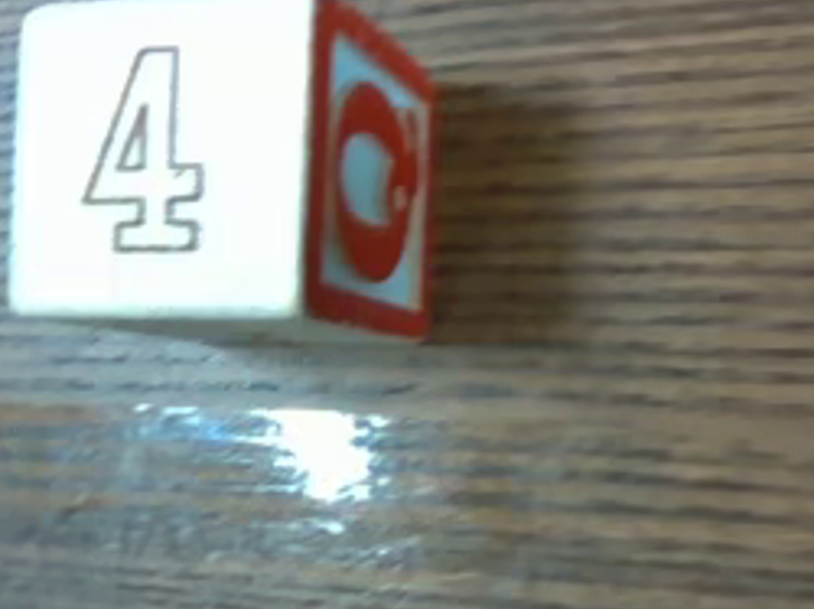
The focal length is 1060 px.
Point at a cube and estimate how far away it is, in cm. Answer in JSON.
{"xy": [226, 141], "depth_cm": 9.0}
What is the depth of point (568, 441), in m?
0.111
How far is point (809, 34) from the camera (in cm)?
10.6
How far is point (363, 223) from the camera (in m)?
0.099
